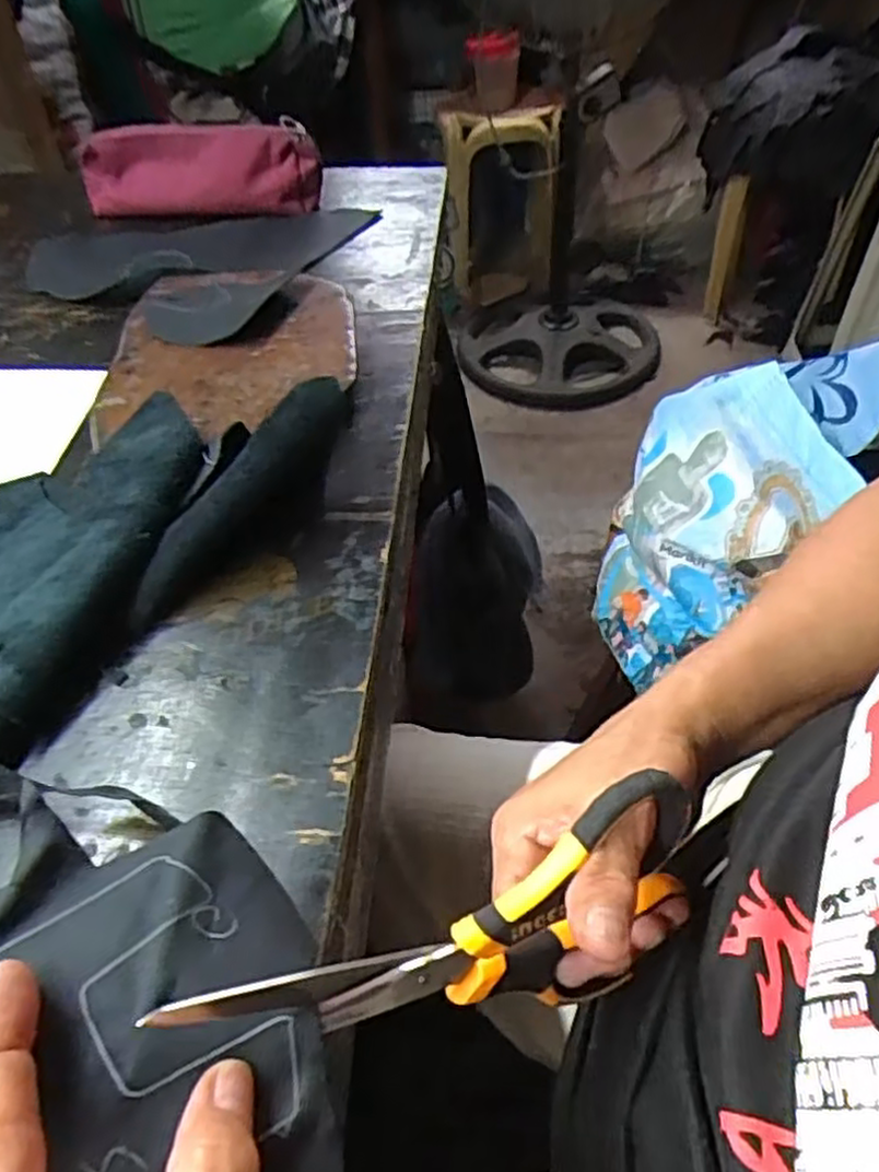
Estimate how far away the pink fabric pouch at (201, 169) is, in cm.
77.3
